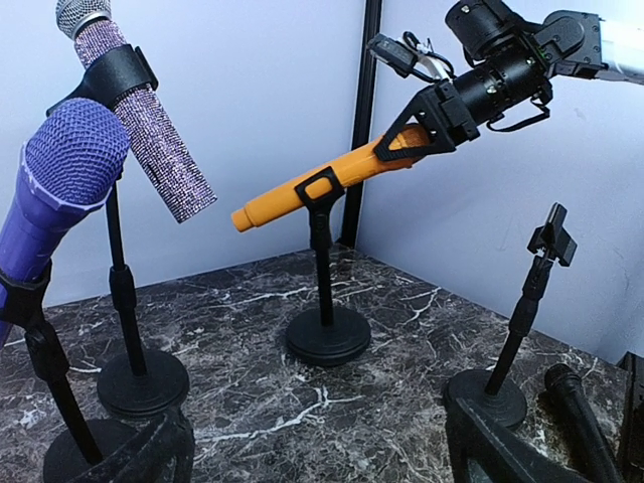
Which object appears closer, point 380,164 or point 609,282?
point 380,164

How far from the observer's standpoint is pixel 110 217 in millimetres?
266

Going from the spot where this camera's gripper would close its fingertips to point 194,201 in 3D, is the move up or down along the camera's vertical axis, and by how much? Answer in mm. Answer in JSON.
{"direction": "up", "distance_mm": 85}

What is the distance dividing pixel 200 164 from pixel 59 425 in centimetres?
48.2

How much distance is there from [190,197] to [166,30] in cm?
42.7

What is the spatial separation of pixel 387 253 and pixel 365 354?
435mm

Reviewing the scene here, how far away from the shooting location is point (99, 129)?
11.7 cm

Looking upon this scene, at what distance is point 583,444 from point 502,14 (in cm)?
46.3

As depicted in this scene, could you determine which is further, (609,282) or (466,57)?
(609,282)

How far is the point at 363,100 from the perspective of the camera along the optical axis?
0.805m

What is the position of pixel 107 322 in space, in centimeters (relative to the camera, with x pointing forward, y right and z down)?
(43.9, -30.5, 11.7)

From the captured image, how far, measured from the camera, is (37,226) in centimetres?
12.2

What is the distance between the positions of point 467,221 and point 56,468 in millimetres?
764

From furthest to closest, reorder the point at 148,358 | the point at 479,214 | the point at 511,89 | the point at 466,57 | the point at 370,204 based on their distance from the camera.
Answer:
the point at 370,204
the point at 479,214
the point at 148,358
the point at 466,57
the point at 511,89

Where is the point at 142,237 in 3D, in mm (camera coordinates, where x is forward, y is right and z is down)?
(563, -304, -9)

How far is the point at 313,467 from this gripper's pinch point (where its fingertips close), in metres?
0.234

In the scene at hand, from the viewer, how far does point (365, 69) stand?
78.2 cm

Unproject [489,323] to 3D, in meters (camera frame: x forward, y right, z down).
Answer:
(0.537, 0.306, 0.140)

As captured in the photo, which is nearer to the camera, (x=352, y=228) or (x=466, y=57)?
(x=466, y=57)

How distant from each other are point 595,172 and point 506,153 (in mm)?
182

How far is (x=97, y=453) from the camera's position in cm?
21.1

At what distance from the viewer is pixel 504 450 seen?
0.060 metres

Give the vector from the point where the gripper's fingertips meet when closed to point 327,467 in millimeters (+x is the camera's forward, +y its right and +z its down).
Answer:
(180, 10, 152)

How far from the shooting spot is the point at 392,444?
0.302 meters

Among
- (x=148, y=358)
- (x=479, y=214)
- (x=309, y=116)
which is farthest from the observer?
(x=309, y=116)

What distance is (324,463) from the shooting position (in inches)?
10.92

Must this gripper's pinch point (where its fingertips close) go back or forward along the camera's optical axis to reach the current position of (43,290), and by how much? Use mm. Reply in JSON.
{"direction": "forward", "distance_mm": 65}
